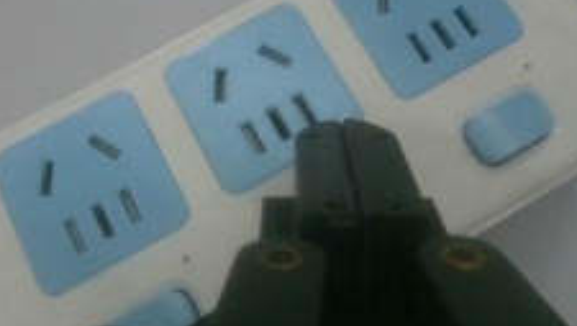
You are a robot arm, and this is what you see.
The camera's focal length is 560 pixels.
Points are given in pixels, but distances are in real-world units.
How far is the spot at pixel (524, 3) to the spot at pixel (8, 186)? 120 mm
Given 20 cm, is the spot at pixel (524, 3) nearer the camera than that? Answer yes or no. yes
